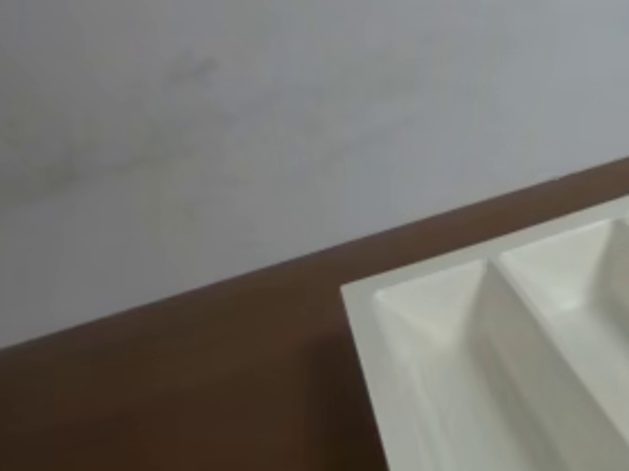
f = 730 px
Operator: How far does the camera sit from the surface at (402,321)?
Robot: 429 mm
Operator: How far back from the lens is the surface at (382,152)?
Robot: 602 mm
Operator: Tell me whether the surface at (120,161) is closer to the camera than the surface at (375,350). Answer yes or no.
Robot: no
Operator: Identify whichever of the surface at (528,107) and the surface at (564,221) lies farther from the camera.
Robot: the surface at (528,107)
Operator: From where this photo was taken, how far away is the surface at (170,68)?
Robot: 569 mm
Operator: Straight-line distance, the surface at (375,350) to the surface at (382,152)?
Robot: 264 mm
